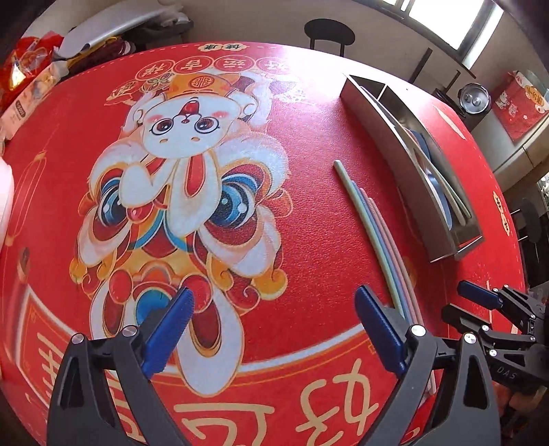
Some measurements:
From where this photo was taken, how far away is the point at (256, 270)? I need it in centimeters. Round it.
About 15 cm.

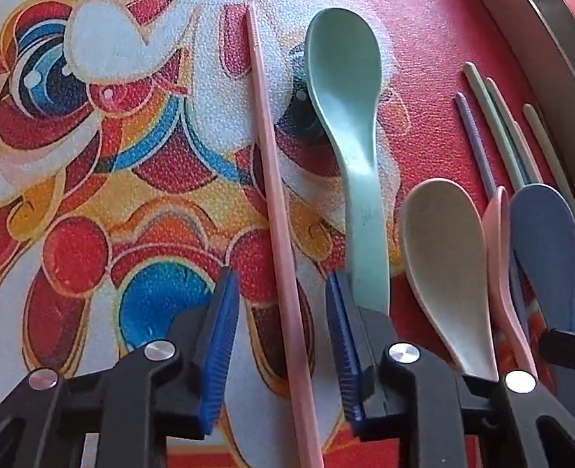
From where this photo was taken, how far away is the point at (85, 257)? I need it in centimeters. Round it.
About 12 cm.

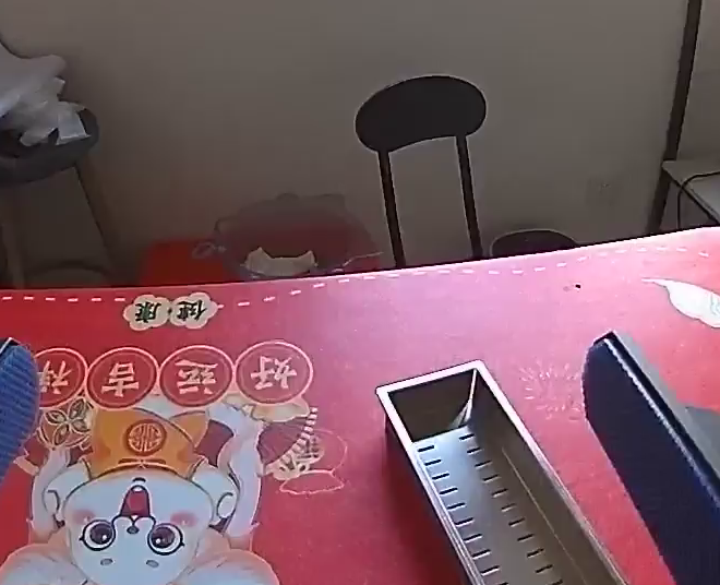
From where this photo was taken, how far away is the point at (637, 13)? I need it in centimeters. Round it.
About 134 cm.

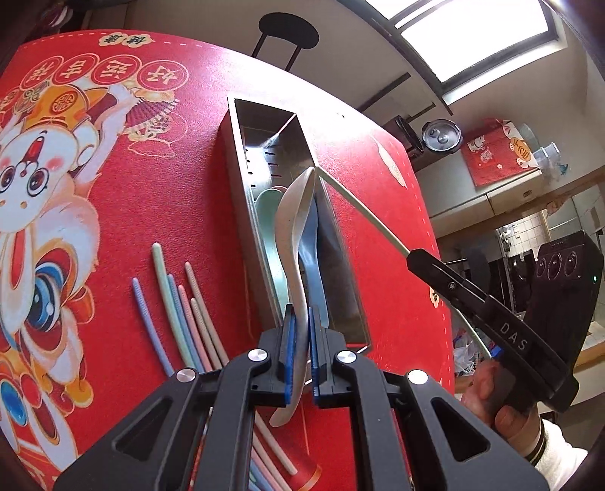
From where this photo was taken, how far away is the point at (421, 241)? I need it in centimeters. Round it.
About 45 cm.

